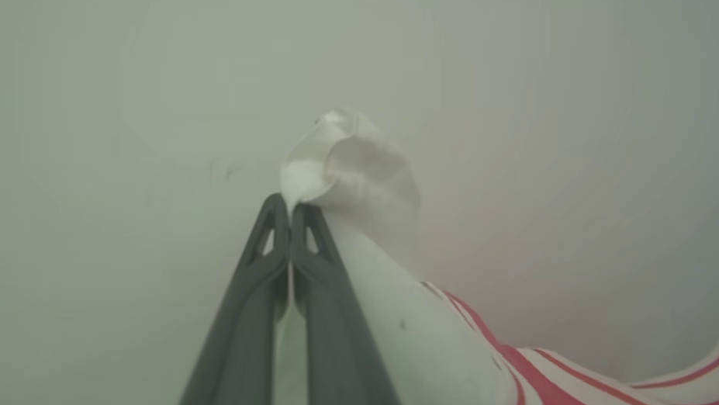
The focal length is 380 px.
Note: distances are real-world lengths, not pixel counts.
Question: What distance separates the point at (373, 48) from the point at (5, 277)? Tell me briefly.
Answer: About 289 millimeters, straight-line.

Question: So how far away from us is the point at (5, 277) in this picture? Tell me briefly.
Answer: Depth: 224 millimeters.

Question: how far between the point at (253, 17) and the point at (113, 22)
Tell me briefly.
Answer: Close to 81 millimeters.

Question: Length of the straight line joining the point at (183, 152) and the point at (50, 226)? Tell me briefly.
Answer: 101 millimeters or so.

